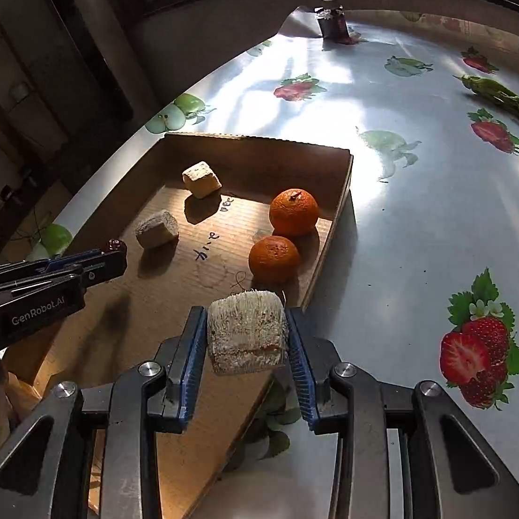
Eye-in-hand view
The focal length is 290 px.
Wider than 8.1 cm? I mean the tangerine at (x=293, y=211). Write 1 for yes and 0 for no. 0
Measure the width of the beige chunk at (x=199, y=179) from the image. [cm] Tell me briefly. roughly 2.7 cm
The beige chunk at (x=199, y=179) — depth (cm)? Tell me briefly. Its depth is about 24.4 cm.
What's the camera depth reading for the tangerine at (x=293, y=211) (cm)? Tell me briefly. The tangerine at (x=293, y=211) sits about 19.4 cm away.
